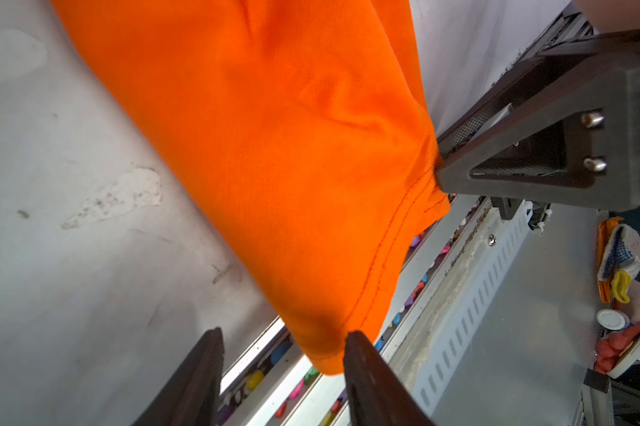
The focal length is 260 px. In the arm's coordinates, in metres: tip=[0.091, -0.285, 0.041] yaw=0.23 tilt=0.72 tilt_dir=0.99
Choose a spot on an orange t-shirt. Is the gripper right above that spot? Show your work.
Orange t-shirt: at (258, 67)
Spot straight below the gripper: (255, 316)
Gap right in the image ≈ -0.007 m
Gap up in the image ≈ 0.096 m
Image right, in the arm's axes = (cos(yaw), sin(yaw)) = (cos(0.23), sin(0.23)) = (0.974, 0.228)
Image up, in the arm's axes = (-sin(yaw), cos(yaw)) = (-0.228, 0.974)
Move = gap right · image right + gap up · image up = -0.007 · (0.974, 0.228) + 0.096 · (-0.228, 0.974) = (-0.029, 0.092) m
Target = tip + move = (0.091, -0.285) + (-0.029, 0.092) = (0.062, -0.193) m
Length of the move = √((-0.029)² + 0.092²) = 0.096 m
Lined up (within 0.02 m)? 0.096 ≥ 0.02, so no
